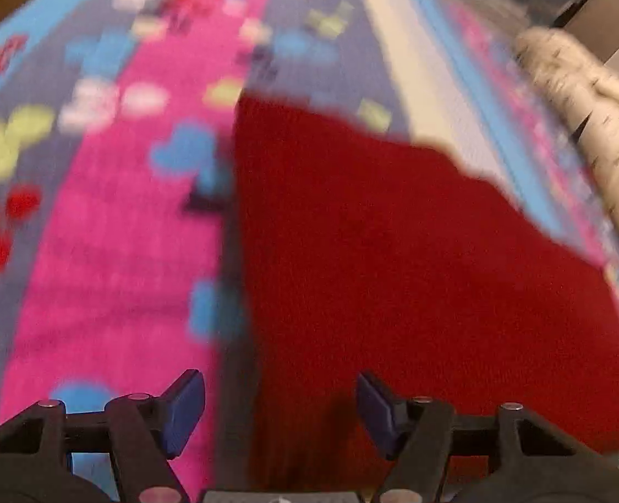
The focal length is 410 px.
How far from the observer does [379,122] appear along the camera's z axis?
0.441m

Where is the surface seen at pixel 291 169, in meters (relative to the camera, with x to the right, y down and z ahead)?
(-0.012, -0.056, 0.276)

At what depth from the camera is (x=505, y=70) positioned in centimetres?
109.1

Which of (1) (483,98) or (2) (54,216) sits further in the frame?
(1) (483,98)

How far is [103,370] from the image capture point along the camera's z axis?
0.177 meters

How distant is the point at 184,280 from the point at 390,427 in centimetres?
16.0

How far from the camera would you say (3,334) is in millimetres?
159

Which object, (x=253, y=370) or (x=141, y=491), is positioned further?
(x=253, y=370)

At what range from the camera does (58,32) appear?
29.5 centimetres

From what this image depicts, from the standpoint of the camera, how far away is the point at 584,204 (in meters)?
0.752

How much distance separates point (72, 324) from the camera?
0.181 metres

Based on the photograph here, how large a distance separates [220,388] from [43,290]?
0.108 metres

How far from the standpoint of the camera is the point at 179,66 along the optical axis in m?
0.337

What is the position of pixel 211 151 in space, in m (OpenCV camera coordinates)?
(-0.073, -0.076, 0.294)

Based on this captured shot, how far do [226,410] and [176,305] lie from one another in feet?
0.209

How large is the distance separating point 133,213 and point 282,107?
0.149 metres

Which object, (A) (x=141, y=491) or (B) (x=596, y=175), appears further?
(B) (x=596, y=175)

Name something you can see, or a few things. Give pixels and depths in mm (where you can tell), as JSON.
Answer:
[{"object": "red ribbed knit garment", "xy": [405, 270]}, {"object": "bedspread", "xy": [102, 241], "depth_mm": 213}]
